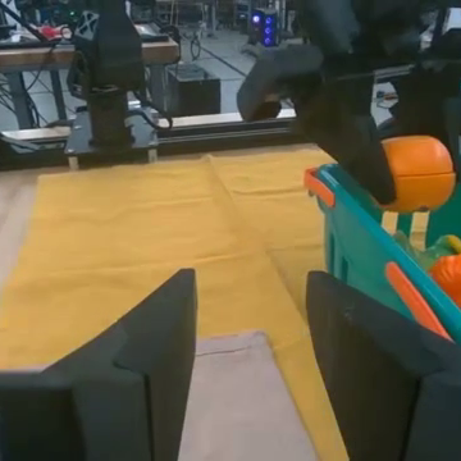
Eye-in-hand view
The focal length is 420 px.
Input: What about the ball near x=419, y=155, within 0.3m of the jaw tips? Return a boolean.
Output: True
